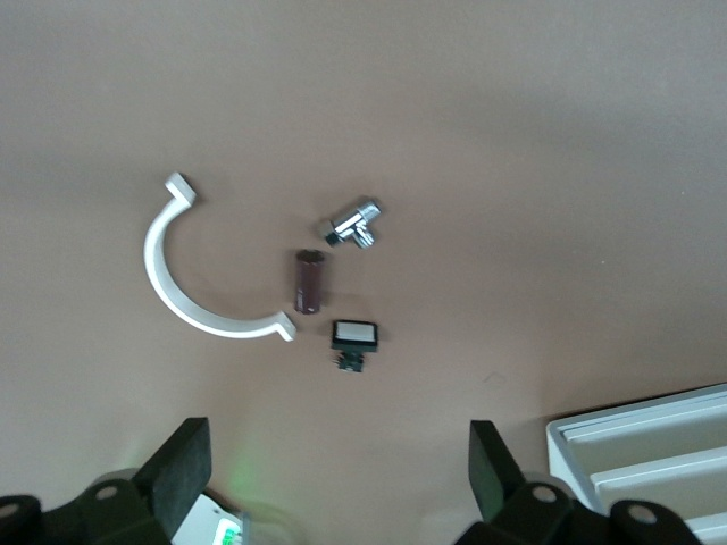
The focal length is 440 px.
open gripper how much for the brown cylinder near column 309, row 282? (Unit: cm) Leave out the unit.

2.8

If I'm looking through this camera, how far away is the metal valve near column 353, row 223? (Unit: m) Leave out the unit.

0.416

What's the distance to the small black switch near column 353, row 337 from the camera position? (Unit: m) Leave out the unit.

0.469

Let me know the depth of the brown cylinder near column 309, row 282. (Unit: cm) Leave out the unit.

43.9

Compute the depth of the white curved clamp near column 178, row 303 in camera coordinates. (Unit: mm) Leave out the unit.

457

